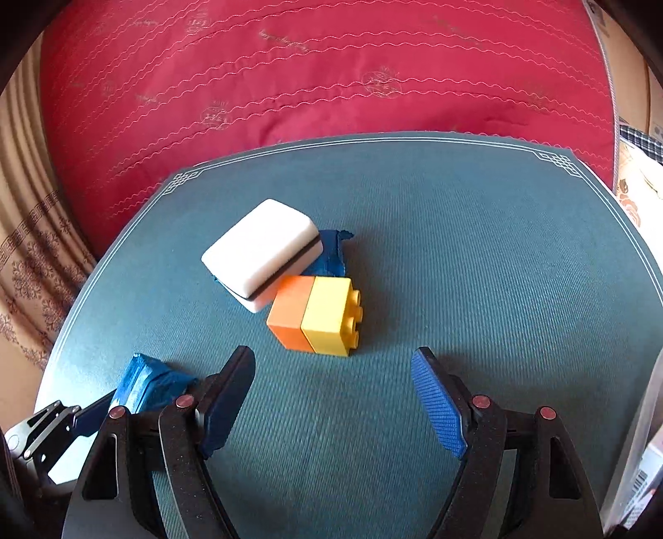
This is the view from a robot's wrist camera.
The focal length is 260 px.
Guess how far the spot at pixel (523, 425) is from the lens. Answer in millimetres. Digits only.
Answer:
57
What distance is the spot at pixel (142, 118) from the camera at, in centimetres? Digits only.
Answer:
35.5
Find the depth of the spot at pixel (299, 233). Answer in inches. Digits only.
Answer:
5.4
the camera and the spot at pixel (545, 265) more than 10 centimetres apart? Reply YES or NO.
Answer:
YES
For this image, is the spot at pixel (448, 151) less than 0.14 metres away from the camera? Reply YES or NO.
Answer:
NO
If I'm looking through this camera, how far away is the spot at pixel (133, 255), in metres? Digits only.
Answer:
0.266
